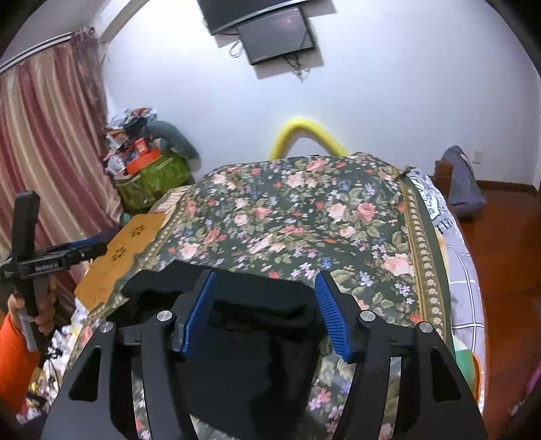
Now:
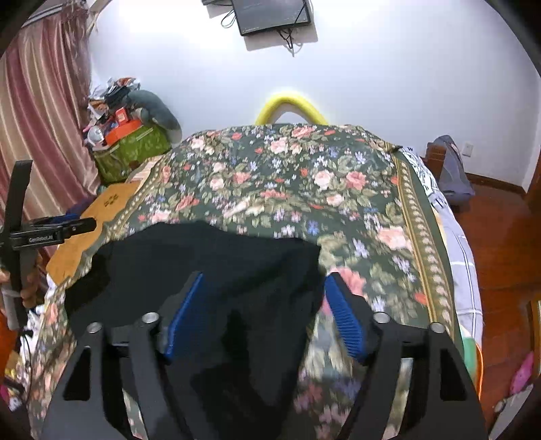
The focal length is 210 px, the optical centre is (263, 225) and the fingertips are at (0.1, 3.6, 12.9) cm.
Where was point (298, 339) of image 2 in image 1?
[311, 353]
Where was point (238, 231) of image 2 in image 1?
[264, 267]
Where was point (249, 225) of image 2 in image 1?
[272, 262]
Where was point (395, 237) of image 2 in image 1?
[399, 264]
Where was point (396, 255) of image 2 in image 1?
[398, 281]
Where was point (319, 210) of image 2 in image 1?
[332, 244]
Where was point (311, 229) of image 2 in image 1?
[325, 264]
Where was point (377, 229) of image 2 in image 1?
[383, 258]
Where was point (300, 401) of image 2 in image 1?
[314, 402]
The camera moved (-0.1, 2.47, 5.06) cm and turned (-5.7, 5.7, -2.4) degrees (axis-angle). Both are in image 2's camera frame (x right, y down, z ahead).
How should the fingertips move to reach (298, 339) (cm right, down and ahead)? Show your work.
Same point in image 1: (311, 353)
Lens distortion: too large to triangulate
Depth by eye ≈ 15.2 cm
Right of the camera ≈ 2.8 cm
Down from the camera ≈ 9.4 cm
Offset = (right, down, depth) - fingertips = (2.8, 9.4, 15.2) - (0.1, 3.6, 12.9) = (2.7, 5.8, 2.3) cm
Between the fingers? no
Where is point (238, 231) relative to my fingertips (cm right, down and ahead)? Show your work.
Same point in image 1: (264, 267)
Lens distortion: too large to triangulate
Depth by eye ≈ 26.5 cm
Right of the camera = (x - centre x) * depth / focal length = (238 - 263) * 26.5 / 210 = -3.2 cm
Down from the camera = (y - centre y) * depth / focal length = (231 - 225) * 26.5 / 210 = 0.8 cm
Offset = (right, down, depth) - fingertips = (-3.2, 0.8, 26.5) - (0.1, 3.6, 12.9) = (-3.3, -2.8, 13.6) cm
Between the fingers? no
